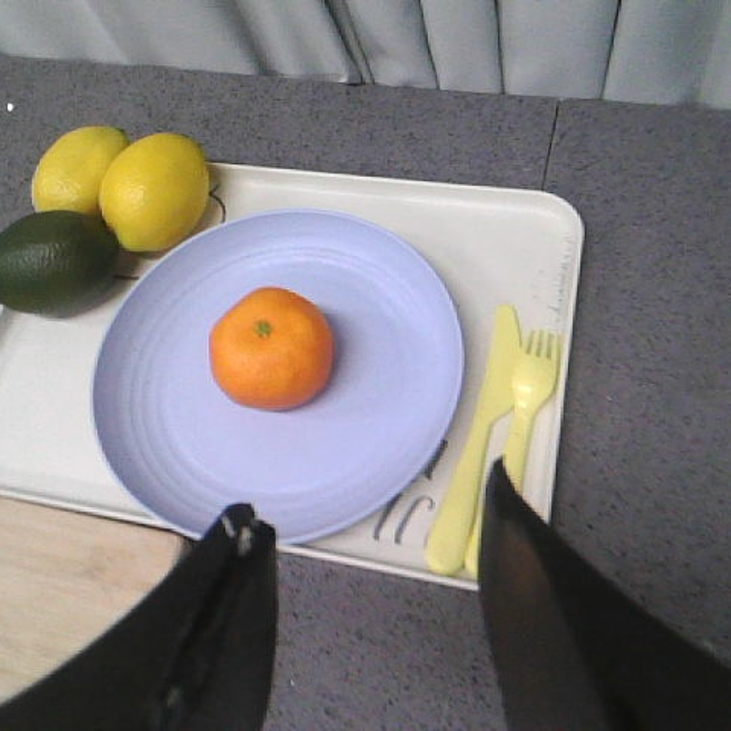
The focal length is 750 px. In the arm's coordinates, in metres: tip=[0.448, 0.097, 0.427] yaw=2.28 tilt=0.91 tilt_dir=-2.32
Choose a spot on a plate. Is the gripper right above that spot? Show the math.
Plate: pixel (317, 465)
Where the gripper would land: (467, 724)
Error right in the image ≈ -0.075 m
Error up in the image ≈ 0.137 m
Image right, in the arm's axes = (cos(yaw), sin(yaw)) = (cos(2.28), sin(2.28)) = (-0.651, 0.759)
Image up, in the arm's axes = (-sin(yaw), cos(yaw)) = (-0.759, -0.651)
Move = error right × image right + error up × image up = -0.075 × (-0.651, 0.759) + 0.137 × (-0.759, -0.651) = (-0.055, -0.146) m
New position = tip + move = (0.448, 0.097) + (-0.055, -0.146) = (0.393, -0.049) m
Length of the move = √((-0.055)² + (-0.146)²) = 0.156 m
Lined up (within 0.02 m)? 0.156 ≥ 0.02, so no
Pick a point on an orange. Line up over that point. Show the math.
Orange: pixel (273, 343)
Where the gripper would land: (467, 724)
Error right in the image ≈ -0.086 m
Error up in the image ≈ 0.183 m
Image right, in the arm's axes = (cos(yaw), sin(yaw)) = (cos(2.28), sin(2.28)) = (-0.651, 0.759)
Image up, in the arm's axes = (-sin(yaw), cos(yaw)) = (-0.759, -0.651)
Move = error right × image right + error up × image up = -0.086 × (-0.651, 0.759) + 0.183 × (-0.759, -0.651) = (-0.083, -0.184) m
New position = tip + move = (0.448, 0.097) + (-0.083, -0.184) = (0.365, -0.087) m
Length of the move = √((-0.083)² + (-0.184)²) = 0.202 m
Lined up to begin with (within 0.02 m)? 0.202 ≥ 0.02, so no
